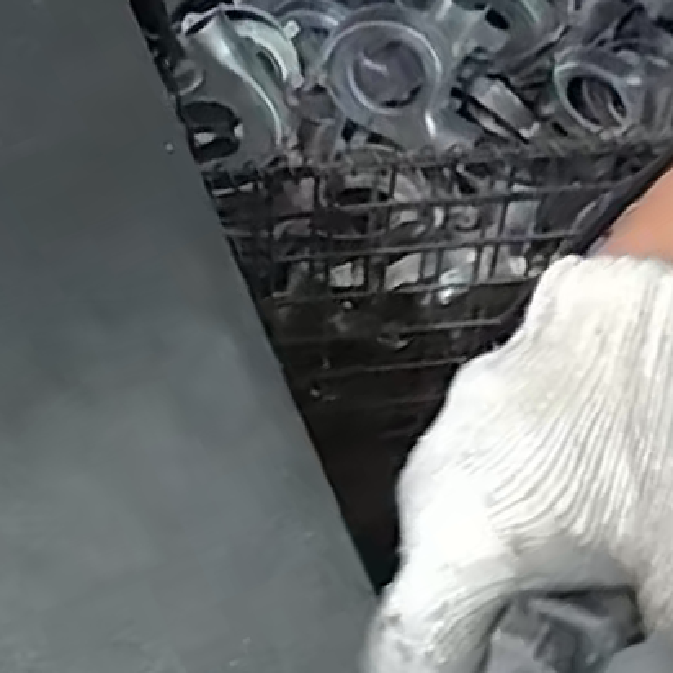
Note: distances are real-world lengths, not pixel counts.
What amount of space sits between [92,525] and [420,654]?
104 mm

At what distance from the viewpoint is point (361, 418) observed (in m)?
1.087

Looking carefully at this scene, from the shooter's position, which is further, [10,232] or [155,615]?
[10,232]

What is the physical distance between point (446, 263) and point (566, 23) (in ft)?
1.606

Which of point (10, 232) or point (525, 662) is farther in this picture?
point (10, 232)

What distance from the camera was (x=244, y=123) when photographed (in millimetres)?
1088

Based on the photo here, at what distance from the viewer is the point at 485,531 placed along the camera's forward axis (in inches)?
9.28

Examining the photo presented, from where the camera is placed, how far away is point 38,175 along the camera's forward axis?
1.323ft

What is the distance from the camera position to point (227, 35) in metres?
1.123

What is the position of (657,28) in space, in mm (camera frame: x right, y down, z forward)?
(393, -381, 1357)

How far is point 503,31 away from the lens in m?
1.269

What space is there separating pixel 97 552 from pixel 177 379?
0.217 feet

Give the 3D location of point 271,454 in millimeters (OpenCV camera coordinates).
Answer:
(-19, 35, 309)

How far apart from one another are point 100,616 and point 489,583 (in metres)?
0.103

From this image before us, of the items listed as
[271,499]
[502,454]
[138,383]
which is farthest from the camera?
[138,383]

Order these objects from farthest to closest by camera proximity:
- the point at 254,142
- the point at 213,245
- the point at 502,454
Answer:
the point at 254,142 → the point at 213,245 → the point at 502,454

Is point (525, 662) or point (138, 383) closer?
point (525, 662)

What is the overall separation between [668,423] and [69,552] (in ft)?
0.514

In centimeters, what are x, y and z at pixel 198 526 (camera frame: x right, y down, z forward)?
(-3.9, 5.3, 29.2)

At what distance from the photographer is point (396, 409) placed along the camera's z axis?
3.591 feet

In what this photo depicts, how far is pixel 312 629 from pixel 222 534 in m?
0.038

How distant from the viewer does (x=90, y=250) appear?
1.213 feet

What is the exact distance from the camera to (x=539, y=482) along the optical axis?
0.783 feet
